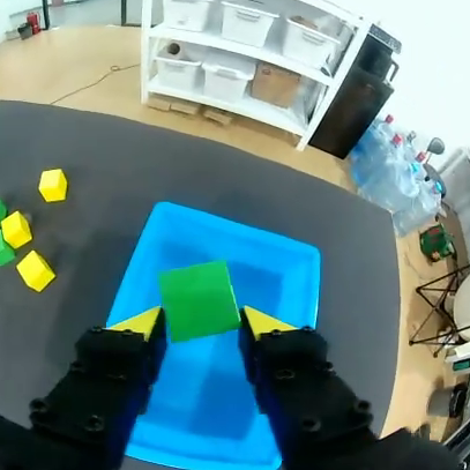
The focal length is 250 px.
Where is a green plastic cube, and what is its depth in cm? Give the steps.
Pixel: (200, 300)
Edge pixels: (163, 309), (233, 293)
Apparent size = sqrt((233 - 163)**2 + (309 - 293)**2) = 72 px
Actual size ~ 3.5 cm
Distance = focal length * actual size / apparent size = 250 * 3.5 / 72 = 12.2 cm
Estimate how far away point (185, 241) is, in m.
0.266
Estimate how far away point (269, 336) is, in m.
0.089
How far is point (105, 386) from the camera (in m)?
0.060
